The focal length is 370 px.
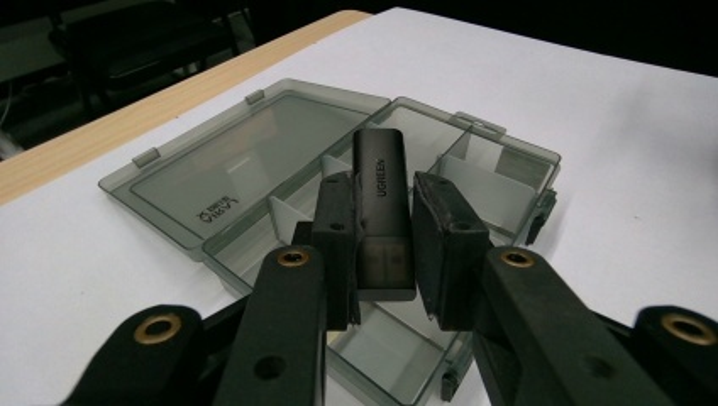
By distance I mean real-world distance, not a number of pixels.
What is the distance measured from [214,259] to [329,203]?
0.393 feet

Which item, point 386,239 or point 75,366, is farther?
point 75,366

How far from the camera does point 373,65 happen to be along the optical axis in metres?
0.427

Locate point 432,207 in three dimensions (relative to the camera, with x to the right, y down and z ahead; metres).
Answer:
(0.018, 0.001, 0.088)

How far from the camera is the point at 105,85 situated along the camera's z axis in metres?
0.950

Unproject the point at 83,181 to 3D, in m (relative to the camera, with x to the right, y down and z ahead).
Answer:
(-0.215, -0.017, 0.285)

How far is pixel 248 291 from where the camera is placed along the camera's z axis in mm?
177

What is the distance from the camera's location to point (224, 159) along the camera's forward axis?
296mm

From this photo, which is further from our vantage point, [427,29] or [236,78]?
[427,29]

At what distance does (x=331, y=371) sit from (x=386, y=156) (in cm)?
11.7

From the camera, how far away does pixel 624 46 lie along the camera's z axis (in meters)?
0.580

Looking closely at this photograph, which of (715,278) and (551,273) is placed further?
(715,278)

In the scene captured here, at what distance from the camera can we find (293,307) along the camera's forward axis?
0.060 meters

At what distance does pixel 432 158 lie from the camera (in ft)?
0.814

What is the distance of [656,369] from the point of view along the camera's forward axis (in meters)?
0.056

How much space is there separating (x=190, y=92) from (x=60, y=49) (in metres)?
0.903

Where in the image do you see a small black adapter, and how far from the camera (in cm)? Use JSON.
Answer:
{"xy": [383, 212], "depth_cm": 10.4}

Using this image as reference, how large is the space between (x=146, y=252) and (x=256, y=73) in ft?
0.805
